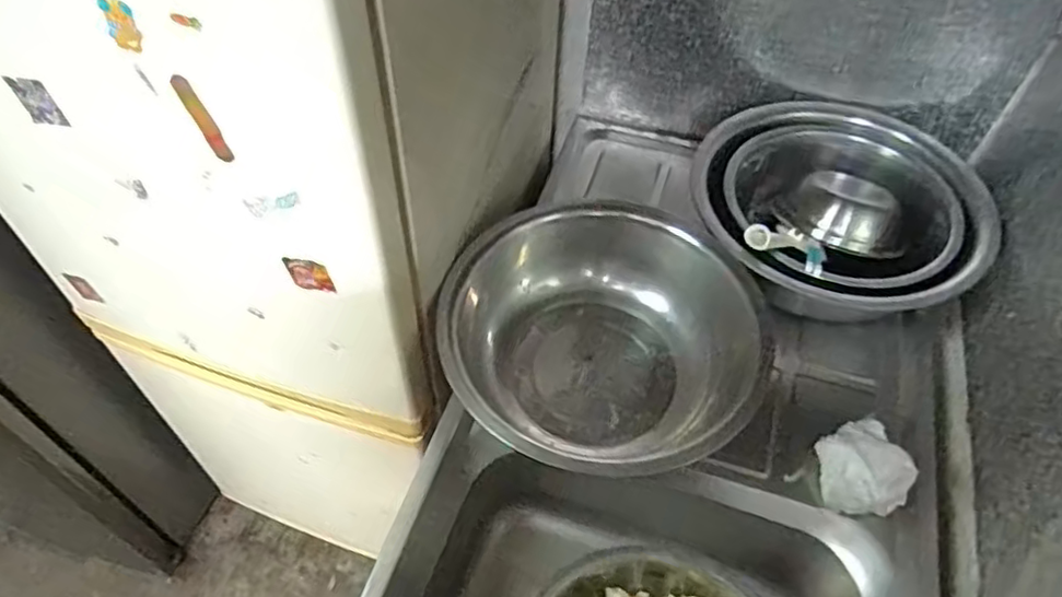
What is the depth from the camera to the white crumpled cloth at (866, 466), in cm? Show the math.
Edge pixels: (818, 470), (918, 470)
Real size across the line of sight ≈ 9.9 cm
Size in the image = 918 − 818 = 100 px
Focal length ≈ 690 px
Depth = focal length × real size ÷ size in the image = 690 × 9.9 ÷ 100 = 68.3 cm
